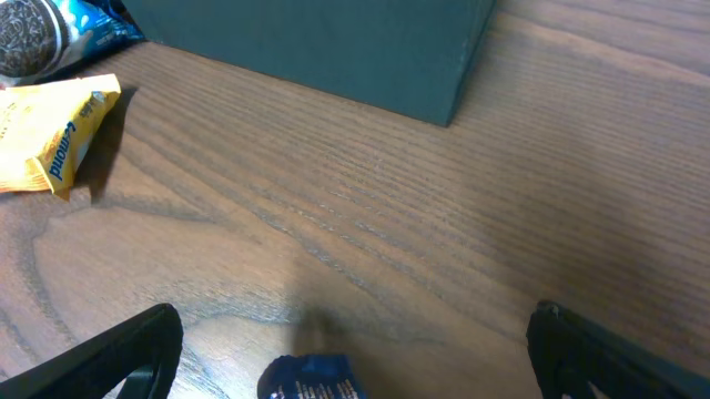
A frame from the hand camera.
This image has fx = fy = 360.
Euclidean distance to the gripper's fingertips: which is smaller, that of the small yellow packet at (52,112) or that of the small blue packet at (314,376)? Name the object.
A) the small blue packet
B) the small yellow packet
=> A
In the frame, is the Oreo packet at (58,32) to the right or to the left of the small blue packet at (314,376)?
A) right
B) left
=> B
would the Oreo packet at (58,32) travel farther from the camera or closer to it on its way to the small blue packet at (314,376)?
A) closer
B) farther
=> A
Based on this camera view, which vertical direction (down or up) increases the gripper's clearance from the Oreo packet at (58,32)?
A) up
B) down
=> B
